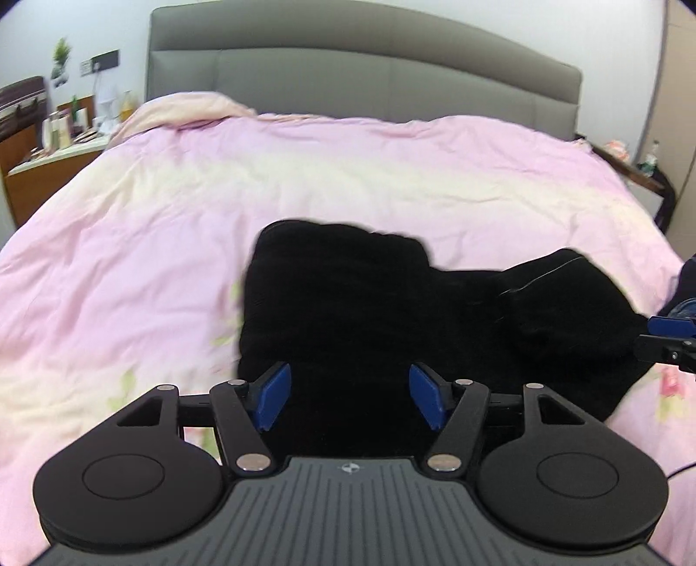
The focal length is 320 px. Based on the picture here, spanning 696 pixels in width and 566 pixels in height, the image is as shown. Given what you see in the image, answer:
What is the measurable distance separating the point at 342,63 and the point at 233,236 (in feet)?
3.07

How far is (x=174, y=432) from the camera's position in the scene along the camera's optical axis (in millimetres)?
67

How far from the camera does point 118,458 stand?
50 millimetres

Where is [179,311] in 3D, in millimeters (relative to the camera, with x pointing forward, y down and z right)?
(292, 22, -173)

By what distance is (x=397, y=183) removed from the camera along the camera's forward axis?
57.1 centimetres

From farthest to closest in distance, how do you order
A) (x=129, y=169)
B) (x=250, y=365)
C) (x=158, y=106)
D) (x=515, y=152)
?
(x=515, y=152) > (x=158, y=106) > (x=129, y=169) > (x=250, y=365)

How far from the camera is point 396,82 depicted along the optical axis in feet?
3.26

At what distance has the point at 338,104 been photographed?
101.8 cm

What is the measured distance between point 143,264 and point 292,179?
0.979 ft

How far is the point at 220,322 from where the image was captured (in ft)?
0.96

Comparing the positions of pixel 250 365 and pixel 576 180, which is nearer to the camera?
pixel 250 365

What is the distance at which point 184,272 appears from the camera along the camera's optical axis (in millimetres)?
332

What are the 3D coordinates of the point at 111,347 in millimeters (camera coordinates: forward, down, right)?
(242, 56, -230)

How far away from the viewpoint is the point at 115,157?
50.7 centimetres

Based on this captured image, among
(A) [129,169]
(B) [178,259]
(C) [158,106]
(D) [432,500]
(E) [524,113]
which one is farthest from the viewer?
(E) [524,113]

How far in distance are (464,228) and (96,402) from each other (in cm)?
52.9

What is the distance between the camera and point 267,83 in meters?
0.96

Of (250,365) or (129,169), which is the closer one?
(250,365)

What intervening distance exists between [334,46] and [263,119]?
17.87 inches

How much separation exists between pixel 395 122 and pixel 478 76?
40.8 centimetres

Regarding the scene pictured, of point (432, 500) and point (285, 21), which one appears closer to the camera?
point (432, 500)

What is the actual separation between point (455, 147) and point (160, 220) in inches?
29.87

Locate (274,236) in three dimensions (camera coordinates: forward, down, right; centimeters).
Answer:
(29.0, -4.9, -7.1)
